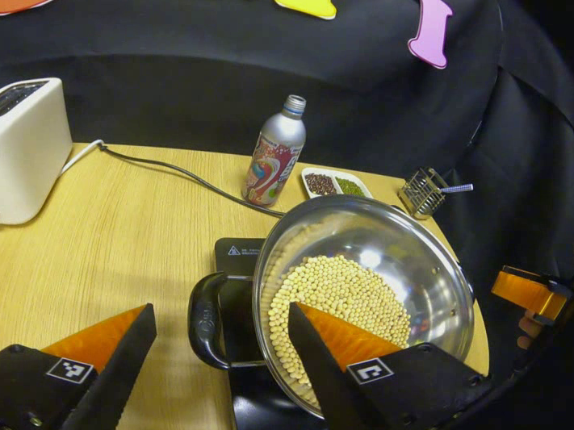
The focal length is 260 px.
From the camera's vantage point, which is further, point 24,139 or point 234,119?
point 234,119

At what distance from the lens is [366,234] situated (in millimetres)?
292

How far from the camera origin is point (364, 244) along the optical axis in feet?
0.97

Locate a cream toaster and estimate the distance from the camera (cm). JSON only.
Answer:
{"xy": [9, 151], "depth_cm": 13.7}

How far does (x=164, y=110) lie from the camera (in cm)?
42.4

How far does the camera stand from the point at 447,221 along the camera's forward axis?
80.3cm

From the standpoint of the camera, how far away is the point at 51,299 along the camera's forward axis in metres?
0.17

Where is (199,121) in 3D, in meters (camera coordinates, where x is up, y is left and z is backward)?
(0.219, 0.172, -0.475)

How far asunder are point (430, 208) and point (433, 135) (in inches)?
15.88

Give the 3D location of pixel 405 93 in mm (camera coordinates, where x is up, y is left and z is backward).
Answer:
(358, -346, -584)

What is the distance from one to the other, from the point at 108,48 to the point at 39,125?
22.7 centimetres

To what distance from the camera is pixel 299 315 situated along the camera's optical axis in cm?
13.7

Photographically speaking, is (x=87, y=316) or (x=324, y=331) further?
(x=87, y=316)

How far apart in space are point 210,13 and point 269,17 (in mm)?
112

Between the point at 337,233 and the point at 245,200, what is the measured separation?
0.16 metres

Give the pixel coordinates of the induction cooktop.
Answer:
(270, 423)

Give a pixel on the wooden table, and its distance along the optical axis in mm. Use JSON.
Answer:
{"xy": [77, 254], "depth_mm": 218}

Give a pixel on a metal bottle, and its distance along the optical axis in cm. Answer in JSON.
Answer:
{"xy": [277, 151], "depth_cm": 31.2}

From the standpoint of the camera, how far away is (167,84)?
38.6 cm

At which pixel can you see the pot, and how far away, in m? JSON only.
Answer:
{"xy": [425, 263], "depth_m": 0.284}

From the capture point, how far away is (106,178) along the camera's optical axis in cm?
31.2

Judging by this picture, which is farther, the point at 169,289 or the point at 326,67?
the point at 326,67
